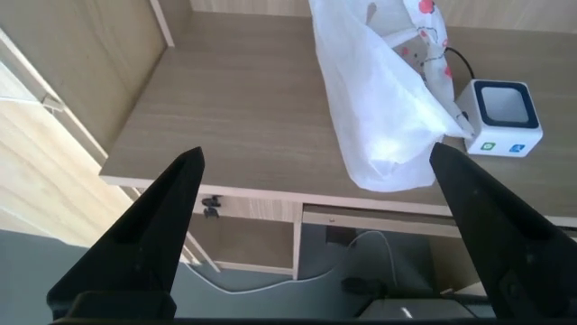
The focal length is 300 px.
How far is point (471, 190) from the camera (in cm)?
10.2
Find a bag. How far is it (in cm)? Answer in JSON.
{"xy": [388, 108], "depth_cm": 33.5}
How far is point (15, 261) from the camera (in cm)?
113.3
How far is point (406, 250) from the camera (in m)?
1.117
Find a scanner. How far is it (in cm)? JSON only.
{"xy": [505, 113], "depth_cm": 46.4}
